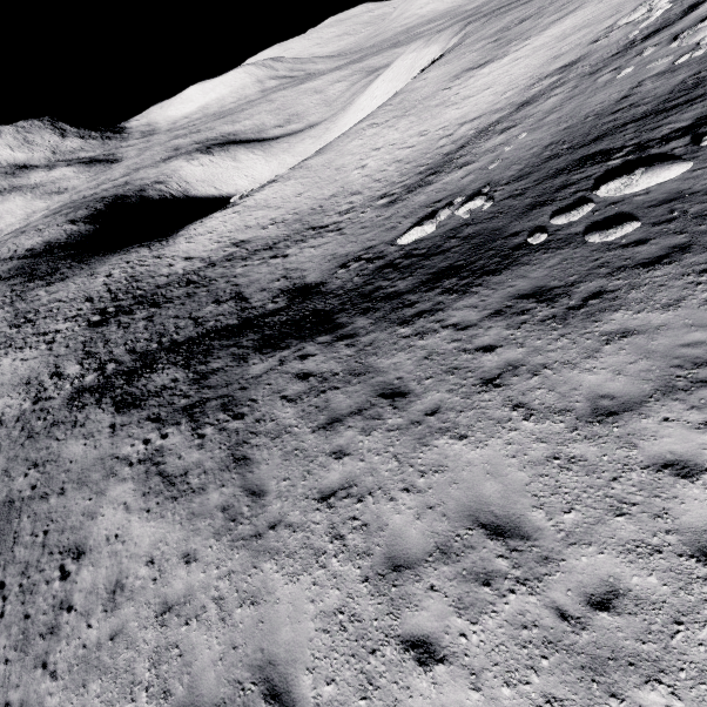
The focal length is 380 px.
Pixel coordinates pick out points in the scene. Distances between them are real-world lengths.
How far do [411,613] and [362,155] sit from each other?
41.8m

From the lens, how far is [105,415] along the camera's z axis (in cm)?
1807

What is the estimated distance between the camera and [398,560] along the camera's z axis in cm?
613

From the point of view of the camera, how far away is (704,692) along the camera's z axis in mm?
3678

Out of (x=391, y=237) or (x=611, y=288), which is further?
(x=391, y=237)

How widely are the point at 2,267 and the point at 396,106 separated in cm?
6929

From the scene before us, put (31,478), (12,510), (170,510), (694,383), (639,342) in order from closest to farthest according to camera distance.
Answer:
1. (694,383)
2. (639,342)
3. (170,510)
4. (12,510)
5. (31,478)

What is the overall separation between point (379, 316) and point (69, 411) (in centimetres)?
1828

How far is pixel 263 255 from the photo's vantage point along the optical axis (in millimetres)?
31547

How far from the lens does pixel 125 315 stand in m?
31.2

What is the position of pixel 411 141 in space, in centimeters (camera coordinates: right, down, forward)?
(536, -1963, 3461)

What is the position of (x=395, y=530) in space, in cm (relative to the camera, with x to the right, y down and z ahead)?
(72, 305, 654)

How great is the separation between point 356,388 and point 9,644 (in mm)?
10786

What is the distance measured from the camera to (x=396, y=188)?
2831 cm

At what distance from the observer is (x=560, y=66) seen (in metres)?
25.9

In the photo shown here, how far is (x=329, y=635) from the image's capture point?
5877 mm

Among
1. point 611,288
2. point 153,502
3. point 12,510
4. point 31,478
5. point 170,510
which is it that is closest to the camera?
point 611,288

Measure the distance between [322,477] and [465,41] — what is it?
200 ft

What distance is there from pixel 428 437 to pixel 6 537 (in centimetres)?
1576

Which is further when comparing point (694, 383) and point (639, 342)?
point (639, 342)

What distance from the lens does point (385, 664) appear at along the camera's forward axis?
5.22 m

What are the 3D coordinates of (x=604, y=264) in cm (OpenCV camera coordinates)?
(572, -203, 862)

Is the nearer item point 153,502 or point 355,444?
point 355,444
